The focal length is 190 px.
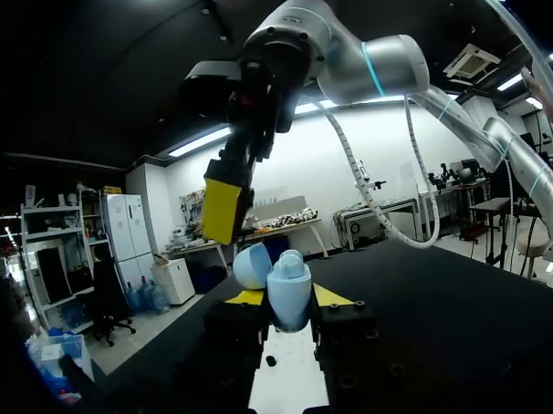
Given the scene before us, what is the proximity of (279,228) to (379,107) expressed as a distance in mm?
2805

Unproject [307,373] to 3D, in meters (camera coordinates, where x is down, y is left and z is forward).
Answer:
(0.187, -0.030, 0.154)

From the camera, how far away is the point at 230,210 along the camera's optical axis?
0.11 m

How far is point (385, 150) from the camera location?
2759mm

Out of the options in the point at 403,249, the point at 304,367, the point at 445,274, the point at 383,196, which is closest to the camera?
the point at 304,367

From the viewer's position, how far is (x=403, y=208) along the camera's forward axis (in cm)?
206.4

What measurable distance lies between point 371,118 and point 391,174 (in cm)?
107.9

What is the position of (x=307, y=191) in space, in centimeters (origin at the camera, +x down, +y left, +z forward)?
(-25.7, -50.2, 305.5)

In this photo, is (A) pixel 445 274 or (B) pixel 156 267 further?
(B) pixel 156 267

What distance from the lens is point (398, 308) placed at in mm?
227

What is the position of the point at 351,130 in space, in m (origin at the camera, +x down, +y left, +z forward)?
(-1.312, -1.254, 2.918)

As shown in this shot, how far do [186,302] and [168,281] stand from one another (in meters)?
0.41

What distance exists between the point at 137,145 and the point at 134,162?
44.9 centimetres

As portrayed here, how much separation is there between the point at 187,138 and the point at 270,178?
1.71 metres

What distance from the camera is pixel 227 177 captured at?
0.362 feet

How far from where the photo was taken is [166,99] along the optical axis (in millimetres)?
2608

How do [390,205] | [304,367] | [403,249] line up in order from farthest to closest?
[390,205]
[403,249]
[304,367]

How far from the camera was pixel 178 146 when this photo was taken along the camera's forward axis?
3113mm

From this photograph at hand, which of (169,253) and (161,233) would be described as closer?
(169,253)

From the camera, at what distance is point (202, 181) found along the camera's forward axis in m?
3.47

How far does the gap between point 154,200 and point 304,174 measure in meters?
2.85

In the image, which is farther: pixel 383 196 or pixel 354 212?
pixel 383 196

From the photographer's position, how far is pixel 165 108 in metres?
2.78
